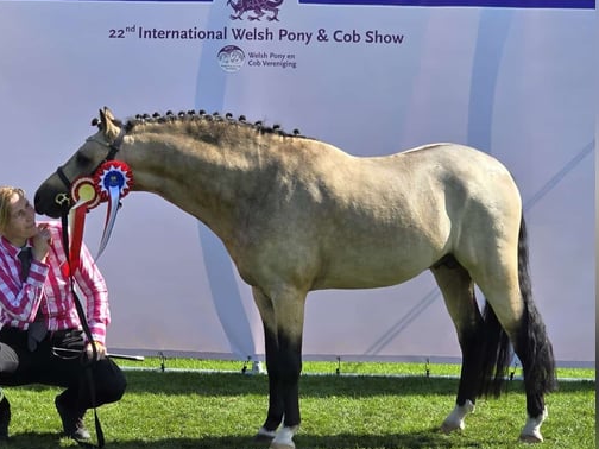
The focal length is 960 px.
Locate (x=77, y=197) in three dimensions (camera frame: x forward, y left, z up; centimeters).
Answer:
(481, 113, 14)

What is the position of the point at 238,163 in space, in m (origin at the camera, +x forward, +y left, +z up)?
(4.97, 0.32, 0.32)

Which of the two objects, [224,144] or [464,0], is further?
[464,0]

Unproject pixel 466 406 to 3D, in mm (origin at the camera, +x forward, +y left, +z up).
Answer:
(5494, -947, -1038)

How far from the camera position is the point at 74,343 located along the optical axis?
4938 mm

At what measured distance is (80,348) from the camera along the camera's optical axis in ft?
16.2

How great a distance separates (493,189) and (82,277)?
2248 millimetres

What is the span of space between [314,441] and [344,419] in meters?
0.55

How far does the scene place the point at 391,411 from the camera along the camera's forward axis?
5.97m

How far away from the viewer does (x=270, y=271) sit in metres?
4.91

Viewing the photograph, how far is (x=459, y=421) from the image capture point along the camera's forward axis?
5.49 metres

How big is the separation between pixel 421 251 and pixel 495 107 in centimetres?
195

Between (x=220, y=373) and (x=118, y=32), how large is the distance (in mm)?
2516

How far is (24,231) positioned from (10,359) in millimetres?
661

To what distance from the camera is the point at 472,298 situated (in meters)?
5.58

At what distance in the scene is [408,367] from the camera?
7.51 m

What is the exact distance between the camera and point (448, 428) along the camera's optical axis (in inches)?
215

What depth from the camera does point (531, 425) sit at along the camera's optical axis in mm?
5262

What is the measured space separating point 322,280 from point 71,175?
1430 mm

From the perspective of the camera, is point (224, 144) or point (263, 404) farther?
point (263, 404)

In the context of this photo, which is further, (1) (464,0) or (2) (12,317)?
(1) (464,0)
